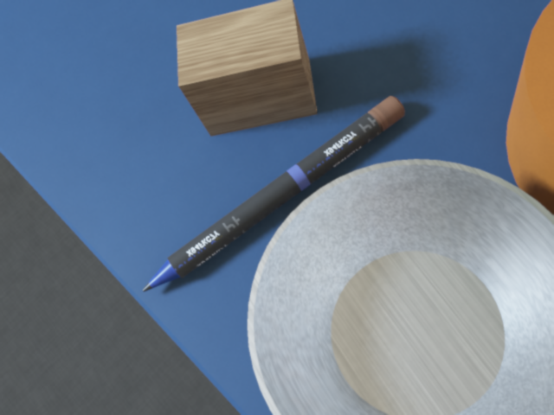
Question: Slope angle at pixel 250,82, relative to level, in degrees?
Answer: 90°

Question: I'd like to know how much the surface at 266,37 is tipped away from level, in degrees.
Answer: 0°

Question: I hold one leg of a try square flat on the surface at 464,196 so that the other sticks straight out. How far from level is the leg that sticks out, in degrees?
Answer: 36°

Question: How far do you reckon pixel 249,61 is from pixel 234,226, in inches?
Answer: 2.7 in

